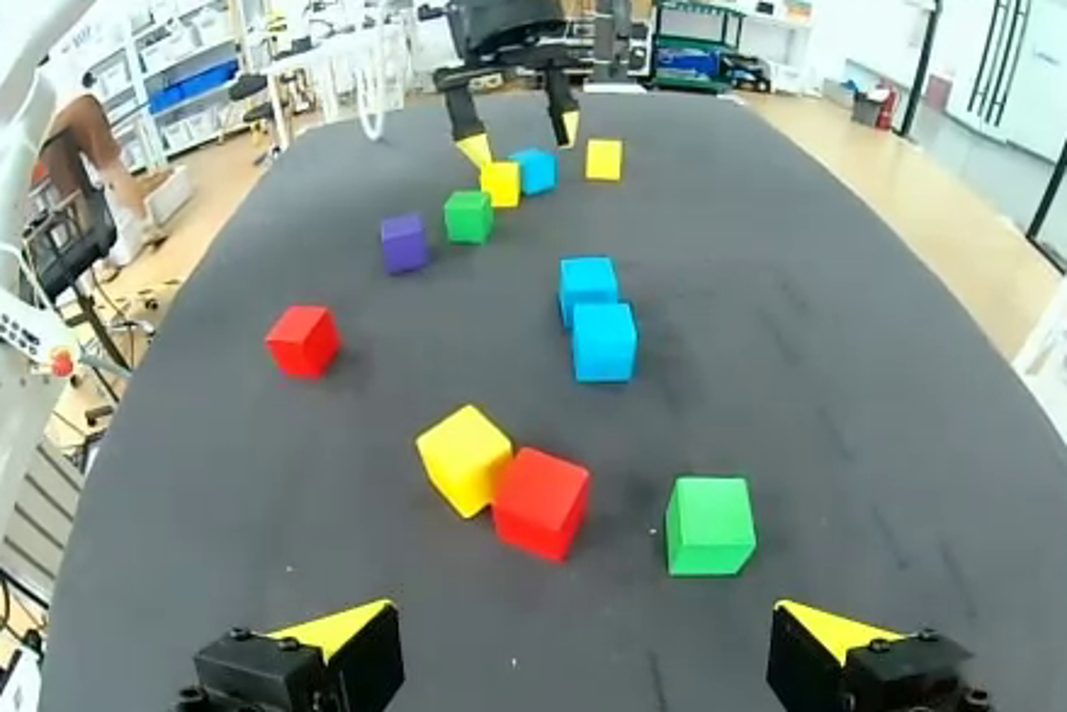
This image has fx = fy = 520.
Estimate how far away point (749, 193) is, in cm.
44.4
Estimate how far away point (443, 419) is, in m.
0.254
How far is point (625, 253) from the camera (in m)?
0.357
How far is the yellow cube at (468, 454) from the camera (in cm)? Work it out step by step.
True span ≈ 3.5 cm
Endpoints: (437, 487), (495, 428)
Apparent span = √((495 − 437)² + (487 − 428)²) = 83 px
Depth = focal length × true span / apparent span = 520 × 3.5 / 83 = 21.9 cm
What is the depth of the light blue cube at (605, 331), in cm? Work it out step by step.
True span ≈ 4.1 cm
Endpoints: (605, 304), (605, 382)
Apparent span = 382 − 304 = 78 px
Depth = focal length × true span / apparent span = 520 × 4.1 / 78 = 27.3 cm
